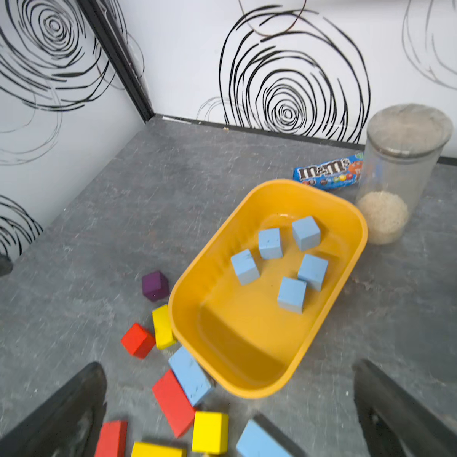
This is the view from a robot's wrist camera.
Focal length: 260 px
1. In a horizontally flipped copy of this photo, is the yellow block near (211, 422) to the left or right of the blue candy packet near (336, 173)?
right
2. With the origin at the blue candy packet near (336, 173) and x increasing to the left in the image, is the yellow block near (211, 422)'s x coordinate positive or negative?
positive
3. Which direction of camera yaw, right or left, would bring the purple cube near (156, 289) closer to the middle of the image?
left
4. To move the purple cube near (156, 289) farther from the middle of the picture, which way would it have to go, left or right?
left
